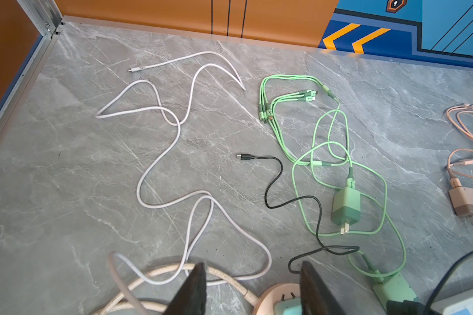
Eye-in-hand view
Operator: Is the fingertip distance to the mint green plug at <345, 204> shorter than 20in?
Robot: yes
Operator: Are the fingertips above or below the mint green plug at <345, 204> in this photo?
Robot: below
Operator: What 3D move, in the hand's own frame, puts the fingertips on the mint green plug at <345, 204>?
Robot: right 5.2in, down 4.9in and forward 7.5in
